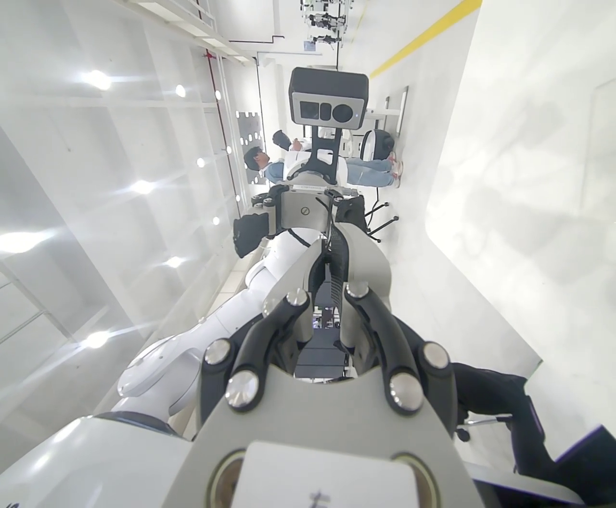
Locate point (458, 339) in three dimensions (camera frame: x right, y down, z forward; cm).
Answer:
(84.2, 65.1, 136.0)

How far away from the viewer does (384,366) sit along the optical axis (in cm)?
6.4

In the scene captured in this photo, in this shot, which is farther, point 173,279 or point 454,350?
point 173,279

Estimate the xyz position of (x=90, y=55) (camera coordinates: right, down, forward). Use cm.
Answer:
(-362.8, -280.2, 326.0)

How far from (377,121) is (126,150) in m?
4.233

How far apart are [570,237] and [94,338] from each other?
5.436 metres

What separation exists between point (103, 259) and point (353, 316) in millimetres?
4916

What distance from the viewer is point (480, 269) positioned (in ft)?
0.950

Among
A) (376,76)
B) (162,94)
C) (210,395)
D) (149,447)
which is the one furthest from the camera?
(162,94)

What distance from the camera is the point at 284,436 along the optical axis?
5.0 cm

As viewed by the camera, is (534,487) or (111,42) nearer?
(534,487)

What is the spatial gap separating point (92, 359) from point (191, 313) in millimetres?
1617

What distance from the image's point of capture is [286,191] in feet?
0.717

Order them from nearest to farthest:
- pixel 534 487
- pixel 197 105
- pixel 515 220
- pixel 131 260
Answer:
pixel 515 220 < pixel 534 487 < pixel 131 260 < pixel 197 105

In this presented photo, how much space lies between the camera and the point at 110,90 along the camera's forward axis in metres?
3.506

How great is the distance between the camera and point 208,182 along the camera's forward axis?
17.753 feet

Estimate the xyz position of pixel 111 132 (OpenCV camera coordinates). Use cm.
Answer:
(-355.8, -173.9, 354.3)

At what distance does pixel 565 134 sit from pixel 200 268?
6.016m

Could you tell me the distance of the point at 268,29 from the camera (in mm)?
5393

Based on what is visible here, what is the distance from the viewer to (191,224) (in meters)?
4.908

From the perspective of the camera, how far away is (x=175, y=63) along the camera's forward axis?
4586mm

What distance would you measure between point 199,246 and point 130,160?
2120 mm

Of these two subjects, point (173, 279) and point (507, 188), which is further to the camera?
point (173, 279)
